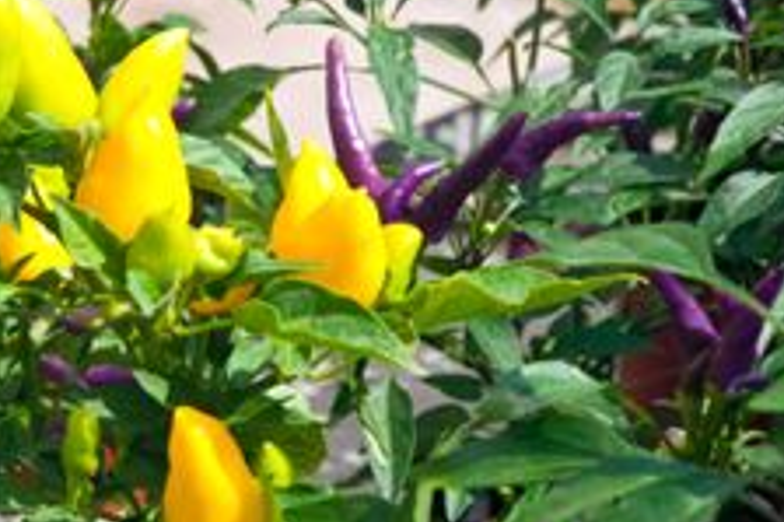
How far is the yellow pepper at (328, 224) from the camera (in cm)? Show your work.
Endpoints: (275, 211), (388, 266)
Actual size ≈ 2.6 cm
Size in pixels = sqrt((388 - 275)^2 + (266 - 211)^2) = 126 px
Focal length ≈ 3870 px
Depth = focal length * actual size / size in pixels = 3870 * 2.6 / 126 = 79.9 cm
